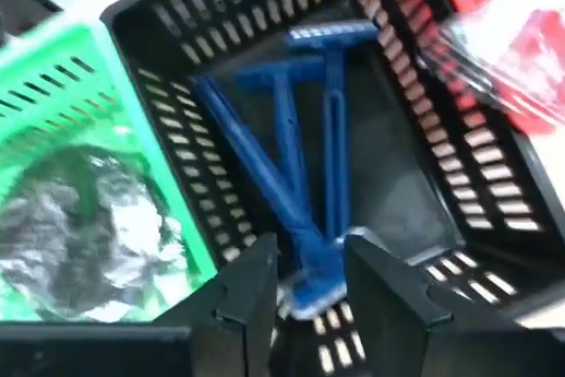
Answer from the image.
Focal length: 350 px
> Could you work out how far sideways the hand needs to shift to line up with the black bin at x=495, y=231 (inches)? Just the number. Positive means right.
2.9
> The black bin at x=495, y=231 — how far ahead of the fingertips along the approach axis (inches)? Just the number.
1.1
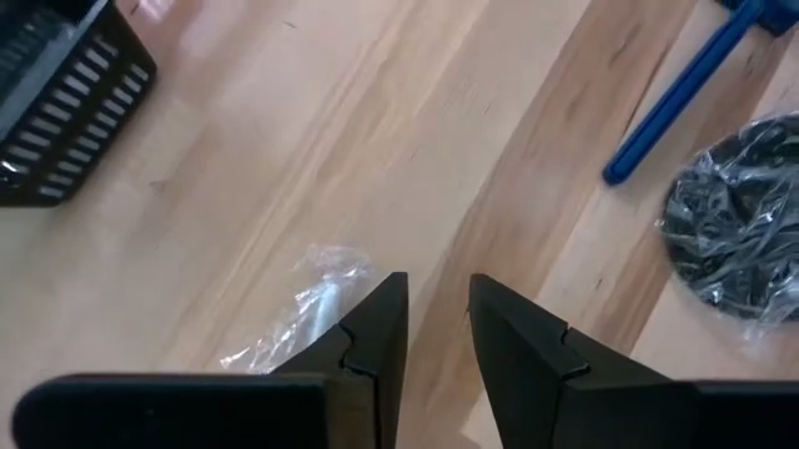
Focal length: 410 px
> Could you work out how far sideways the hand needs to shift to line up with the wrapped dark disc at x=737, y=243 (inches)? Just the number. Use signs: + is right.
4.7
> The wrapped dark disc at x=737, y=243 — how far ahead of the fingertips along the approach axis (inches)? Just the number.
1.9
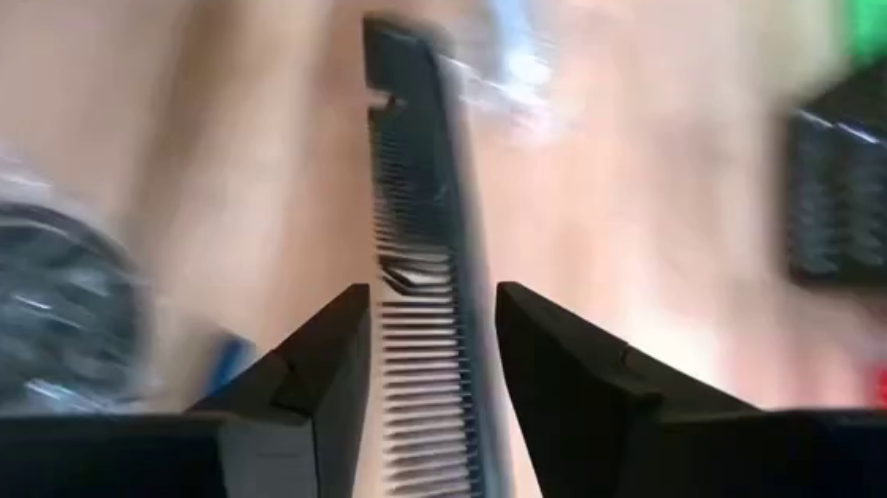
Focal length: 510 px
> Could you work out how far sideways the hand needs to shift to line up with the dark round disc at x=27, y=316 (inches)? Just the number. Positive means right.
-4.1
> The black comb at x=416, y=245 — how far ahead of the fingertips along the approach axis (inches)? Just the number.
2.4
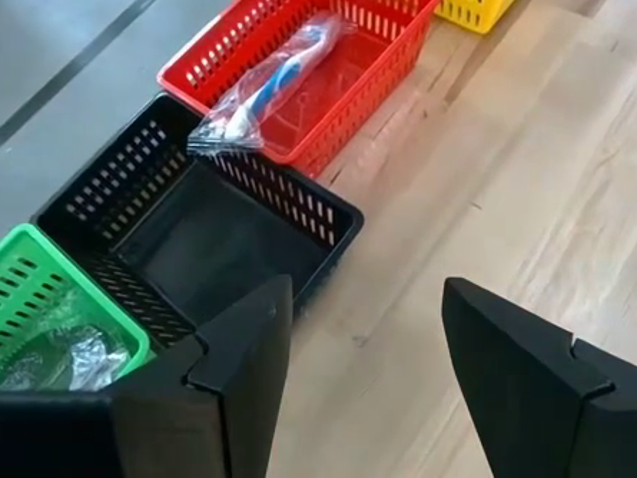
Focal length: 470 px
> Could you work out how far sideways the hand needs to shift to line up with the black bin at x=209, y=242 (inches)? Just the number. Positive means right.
-3.4
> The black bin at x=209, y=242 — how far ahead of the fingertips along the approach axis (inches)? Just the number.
6.9
